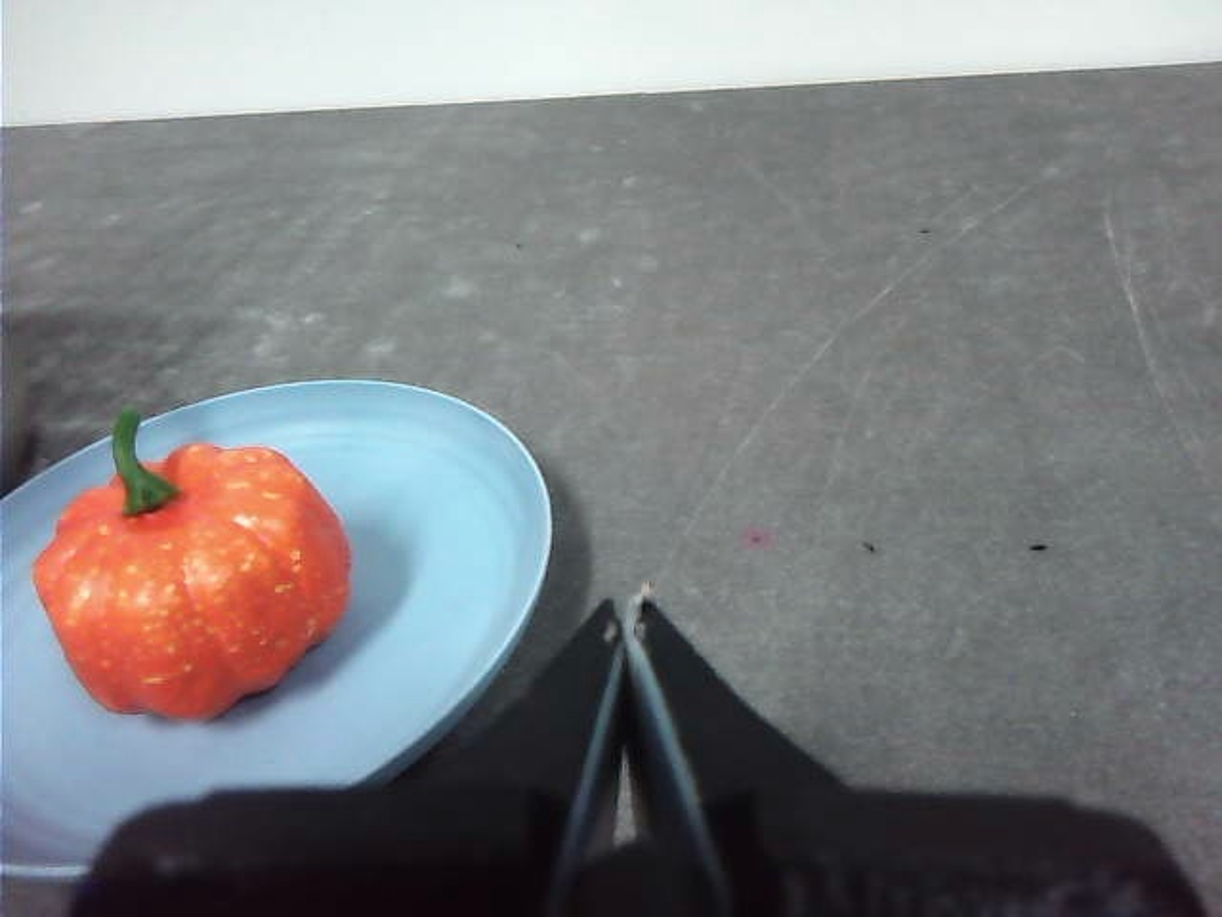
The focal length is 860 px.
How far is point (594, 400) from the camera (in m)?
0.37
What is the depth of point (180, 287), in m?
0.49
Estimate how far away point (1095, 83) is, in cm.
64.6
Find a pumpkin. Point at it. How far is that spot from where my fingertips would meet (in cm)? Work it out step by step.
Where the fingertips would meet: at (625, 622), depth: about 13.4 cm
Pumpkin: at (195, 574), depth: about 22.6 cm
Forward = object depth - fingertip depth = 22.6 - 13.4 = 9.2 cm
Right of the fingertips: about -11.2 cm
Down from the fingertips: about 0.5 cm
Straight-line distance = sqrt(forward^2 + right^2 + down^2) = sqrt(9.2^2 + (-11.2)^2 + 0.5^2) = 14.5 cm
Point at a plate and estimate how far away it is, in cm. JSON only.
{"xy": [451, 516], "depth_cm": 31.0}
